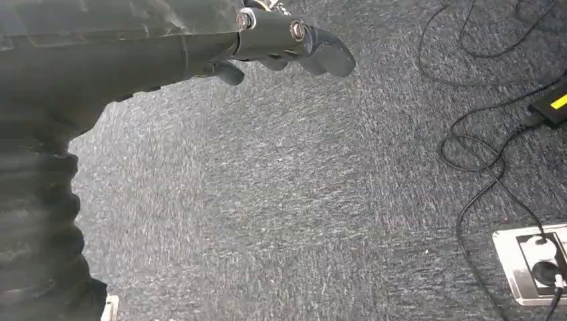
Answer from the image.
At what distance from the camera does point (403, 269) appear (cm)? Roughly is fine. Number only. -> 52
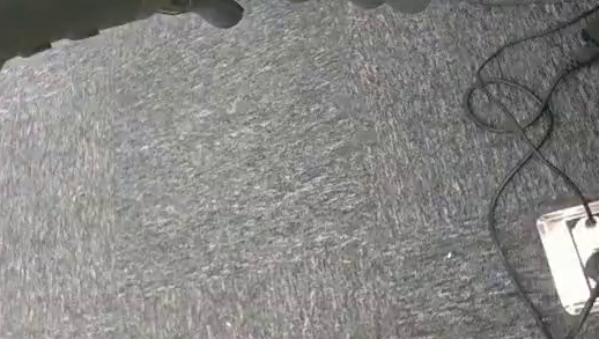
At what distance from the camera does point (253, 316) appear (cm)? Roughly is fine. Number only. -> 71
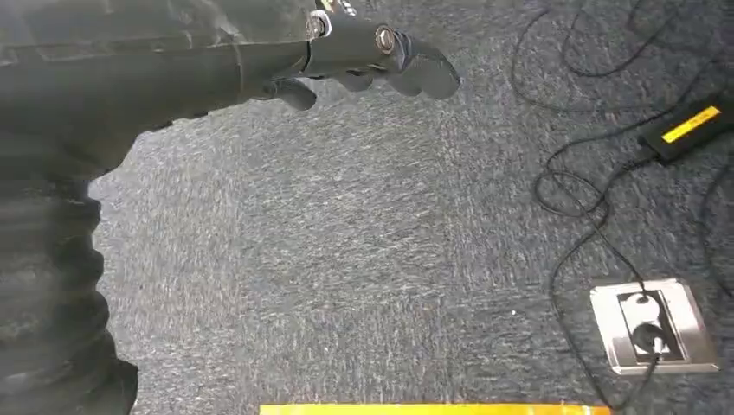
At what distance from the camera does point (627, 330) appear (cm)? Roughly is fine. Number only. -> 47
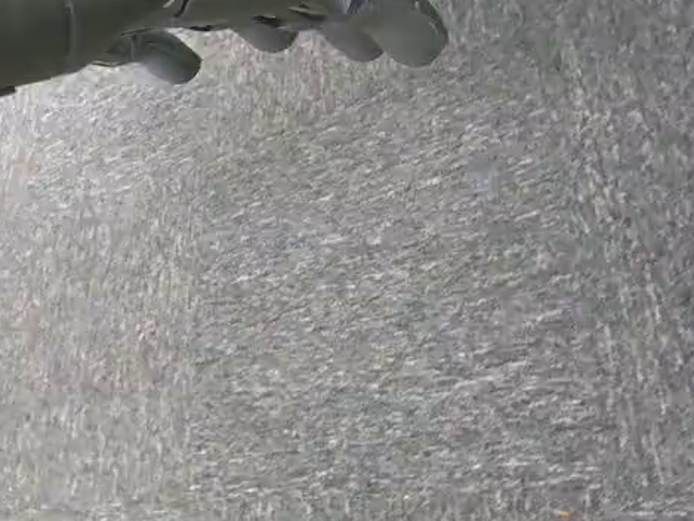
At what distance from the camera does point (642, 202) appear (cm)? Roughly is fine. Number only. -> 58
